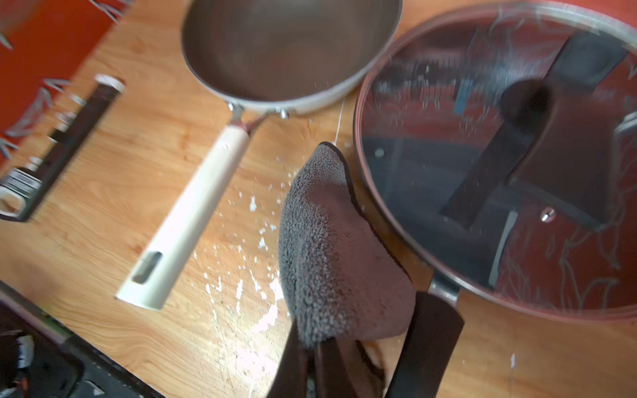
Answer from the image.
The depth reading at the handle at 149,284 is 17 centimetres.
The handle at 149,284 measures 3 centimetres across.
